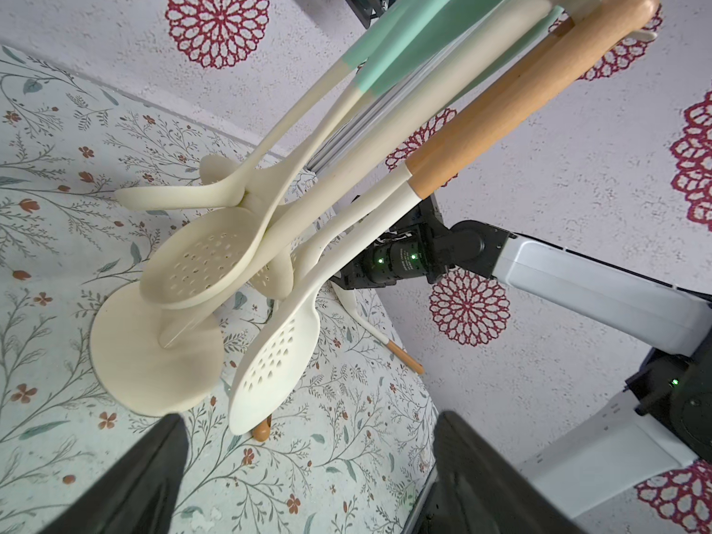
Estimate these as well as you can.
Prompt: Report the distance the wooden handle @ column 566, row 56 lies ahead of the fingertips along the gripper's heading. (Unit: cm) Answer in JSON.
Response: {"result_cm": 10.9}

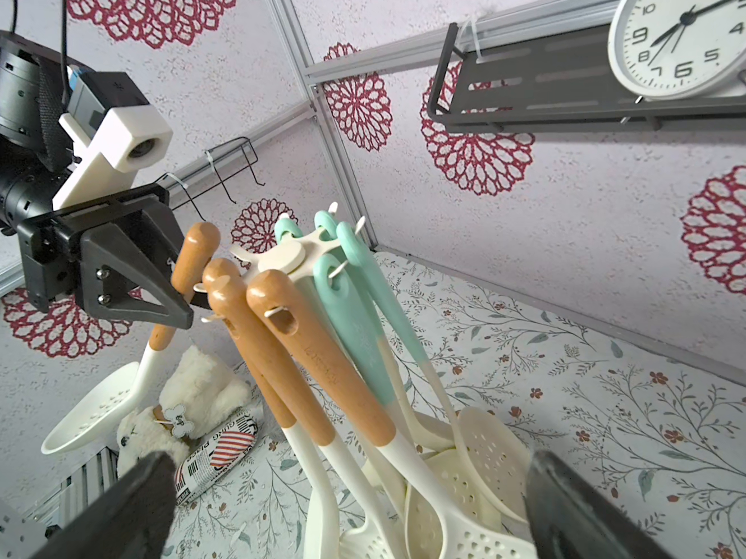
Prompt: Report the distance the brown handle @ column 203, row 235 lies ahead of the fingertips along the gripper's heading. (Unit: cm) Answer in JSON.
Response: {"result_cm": 13.9}

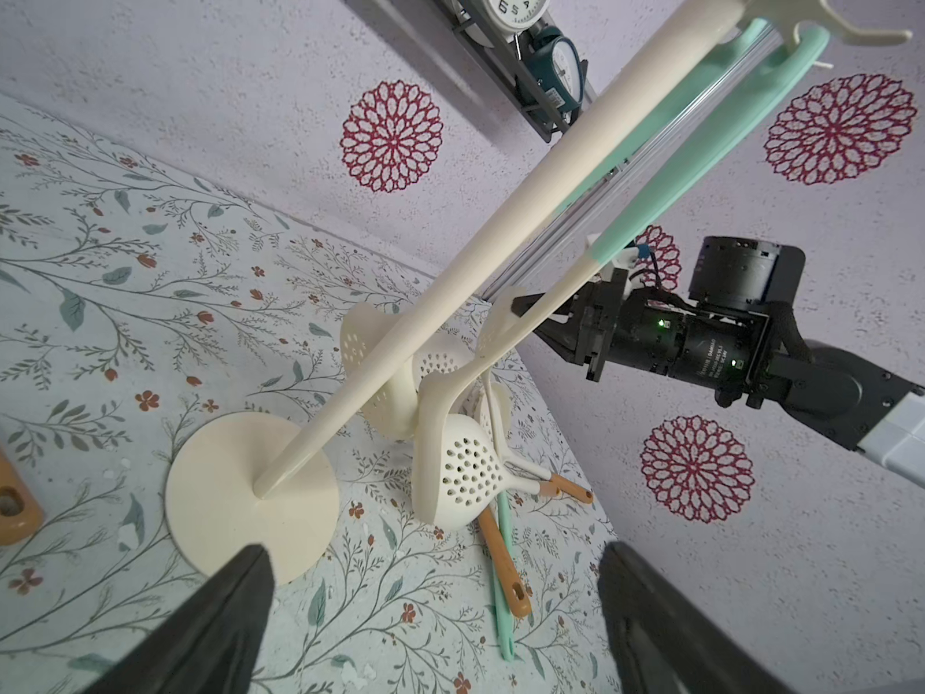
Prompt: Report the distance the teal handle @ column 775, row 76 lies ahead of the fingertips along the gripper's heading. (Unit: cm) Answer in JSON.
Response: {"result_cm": 10.3}

